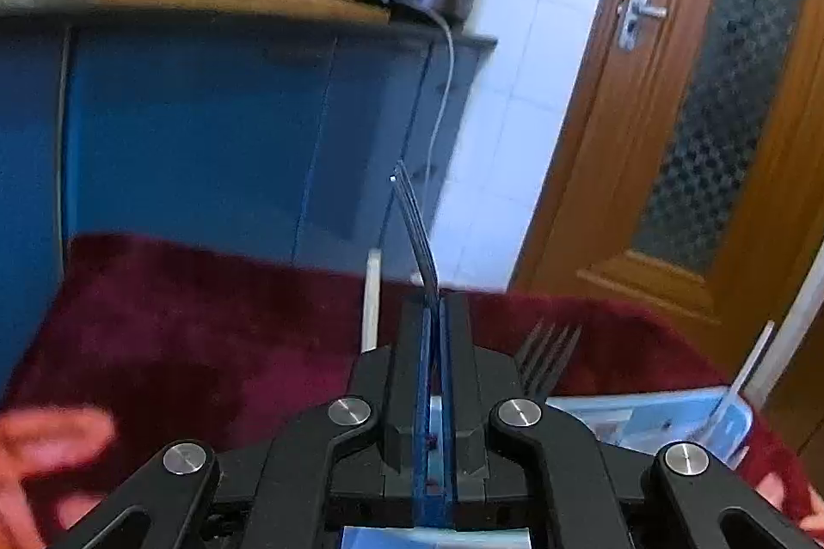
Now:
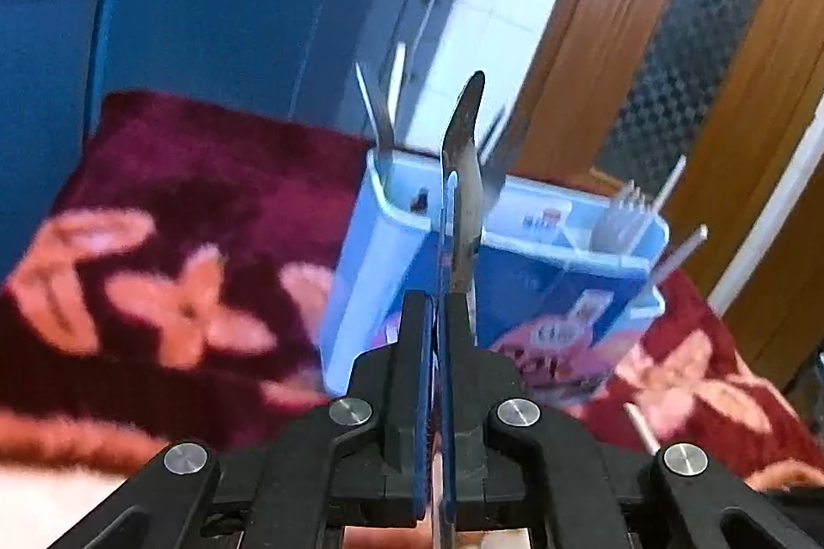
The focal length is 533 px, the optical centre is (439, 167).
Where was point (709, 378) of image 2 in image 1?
hidden
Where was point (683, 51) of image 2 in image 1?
[715, 116]
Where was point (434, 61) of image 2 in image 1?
[455, 150]
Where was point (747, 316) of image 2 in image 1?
[796, 391]
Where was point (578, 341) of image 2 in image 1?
out of view
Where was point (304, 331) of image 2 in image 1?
out of view
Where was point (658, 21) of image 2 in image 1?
[686, 88]
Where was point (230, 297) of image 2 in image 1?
hidden
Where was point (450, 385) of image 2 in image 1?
on the gripper
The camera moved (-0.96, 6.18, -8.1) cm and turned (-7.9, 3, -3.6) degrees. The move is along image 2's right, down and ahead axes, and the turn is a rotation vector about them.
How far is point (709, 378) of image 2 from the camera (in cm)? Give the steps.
In image 1: hidden, so can't triangulate
Depth by eye ≈ 39.4 cm
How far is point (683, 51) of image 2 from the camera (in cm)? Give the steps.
In image 1: (715, 116)
Lens distortion: too large to triangulate
Depth by eye ≈ 141.0 cm
